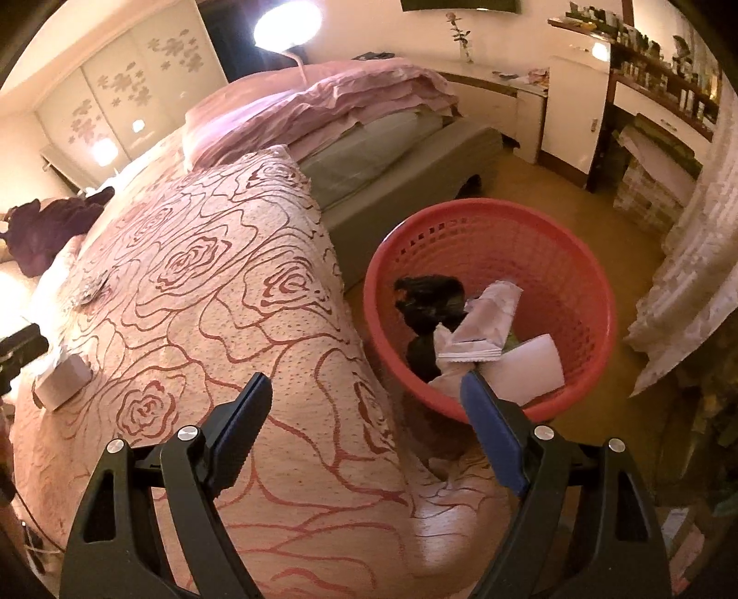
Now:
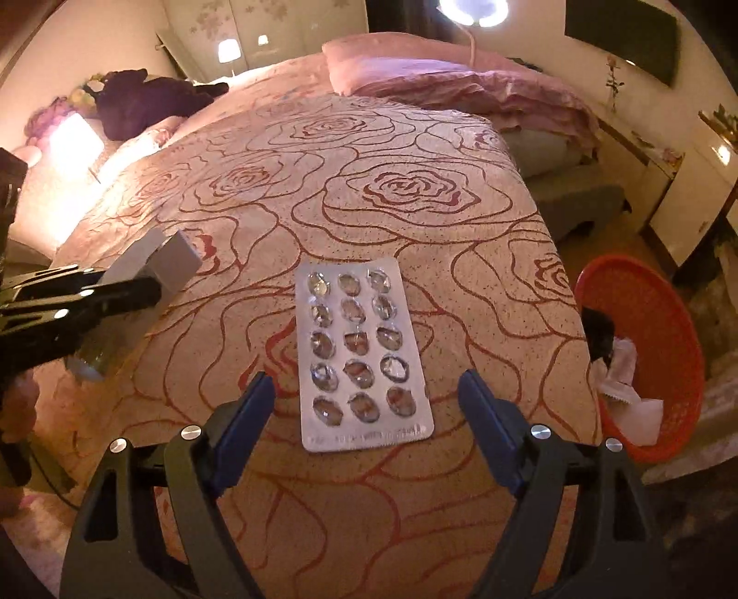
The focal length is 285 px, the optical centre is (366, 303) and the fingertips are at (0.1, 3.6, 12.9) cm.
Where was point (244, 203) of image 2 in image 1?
[100, 321]
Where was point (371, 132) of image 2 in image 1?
[174, 217]
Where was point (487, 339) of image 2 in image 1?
[219, 372]
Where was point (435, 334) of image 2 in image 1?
[187, 380]
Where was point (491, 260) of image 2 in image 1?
[228, 299]
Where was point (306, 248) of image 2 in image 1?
[127, 344]
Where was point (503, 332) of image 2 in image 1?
[230, 361]
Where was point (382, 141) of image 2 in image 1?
[178, 223]
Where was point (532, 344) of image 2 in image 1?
[254, 362]
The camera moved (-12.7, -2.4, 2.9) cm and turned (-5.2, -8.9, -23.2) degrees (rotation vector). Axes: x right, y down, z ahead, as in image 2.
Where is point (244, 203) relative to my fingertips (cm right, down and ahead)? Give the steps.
Match in image 1: (100, 321)
Lens distortion: too large to triangulate
Estimated depth ~ 20.2 cm
Right of the camera ~ -9.7 cm
Down from the camera ~ -8.0 cm
Offset = (right, down, depth) - fingertips = (-9.7, -8.0, 20.2) - (0.1, 3.6, 12.9) = (-9.8, -11.6, 7.3) cm
Between the fingers? no
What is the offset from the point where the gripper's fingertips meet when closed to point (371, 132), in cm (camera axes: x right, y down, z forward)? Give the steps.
Match in image 1: (174, 217)
Lens distortion: too large to triangulate
Estimated depth ~ 25.2 cm
Right of the camera ~ 0.6 cm
Down from the camera ~ -17.4 cm
Offset = (right, down, depth) - fingertips = (0.6, -17.4, 25.2) - (0.1, 3.6, 12.9) = (0.5, -21.0, 12.3) cm
Between the fingers? no
